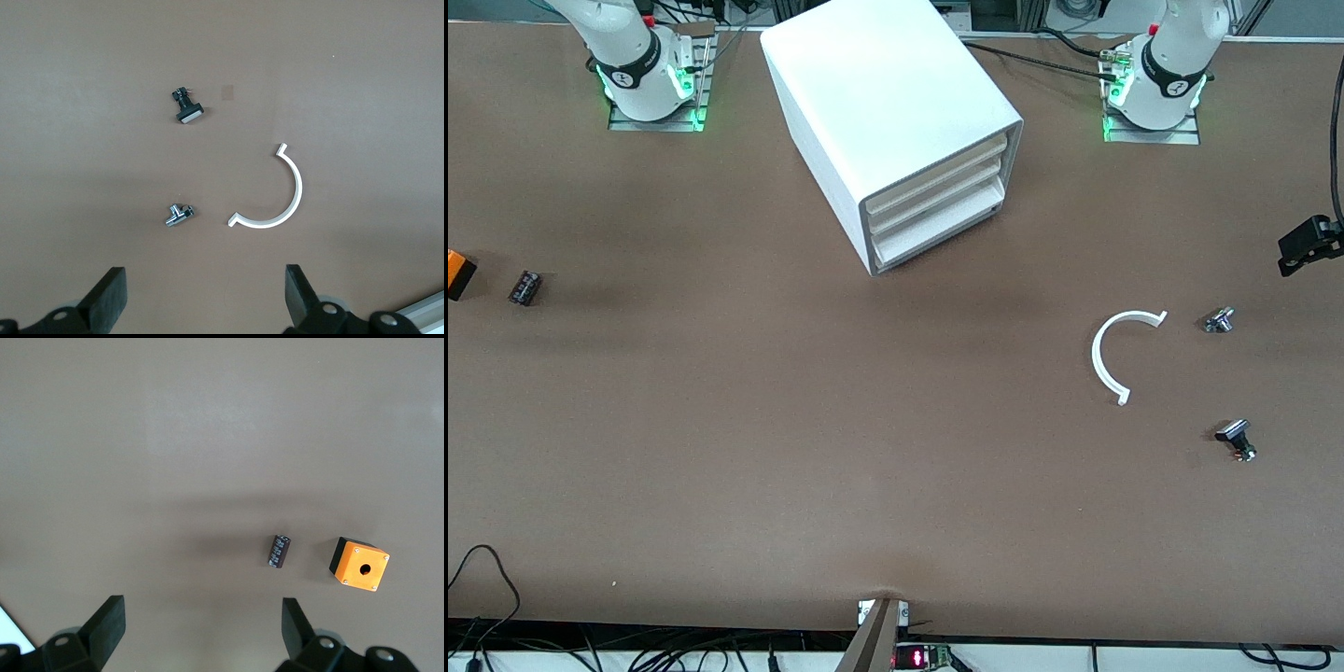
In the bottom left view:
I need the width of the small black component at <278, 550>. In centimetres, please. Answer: Around 3.3 centimeters, I'd say.
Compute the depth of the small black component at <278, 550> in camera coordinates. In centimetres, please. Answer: About 53.1 centimeters.
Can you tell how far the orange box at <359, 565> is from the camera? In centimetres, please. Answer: Its depth is about 49.9 centimeters.
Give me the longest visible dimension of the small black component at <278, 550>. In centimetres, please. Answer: My estimate is 6.7 centimeters.
